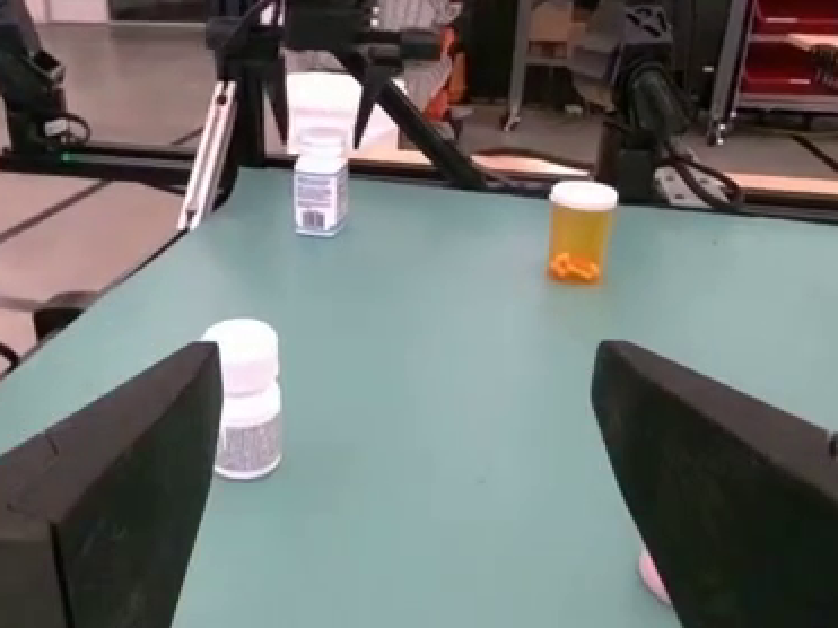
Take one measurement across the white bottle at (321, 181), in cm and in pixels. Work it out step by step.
Physical size: about 8.7 cm
Endpoints: (321, 129), (321, 236)
Apparent size = 236 - 129 = 107 px
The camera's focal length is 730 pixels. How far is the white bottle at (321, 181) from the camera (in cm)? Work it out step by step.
Distance = focal length * physical size / apparent size = 730 * 8.7 / 107 = 59.4 cm
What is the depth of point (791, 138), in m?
3.413
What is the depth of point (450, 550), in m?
0.298
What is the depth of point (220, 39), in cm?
60.9
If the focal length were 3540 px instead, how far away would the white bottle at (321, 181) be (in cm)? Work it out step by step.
Distance = focal length * physical size / apparent size = 3540 * 8.7 / 107 = 287.8 cm
